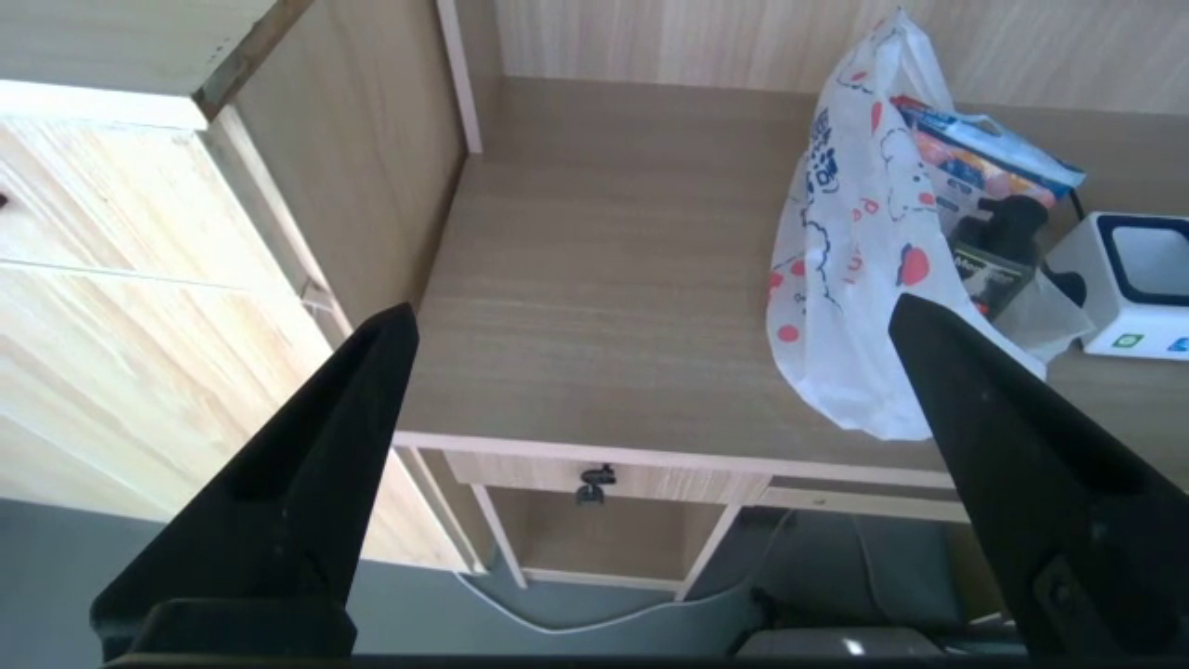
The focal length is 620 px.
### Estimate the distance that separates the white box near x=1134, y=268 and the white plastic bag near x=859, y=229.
about 9.8 inches

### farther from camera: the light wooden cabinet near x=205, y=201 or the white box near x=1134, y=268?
the white box

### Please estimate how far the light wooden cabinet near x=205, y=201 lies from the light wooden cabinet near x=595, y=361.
about 11.5 inches

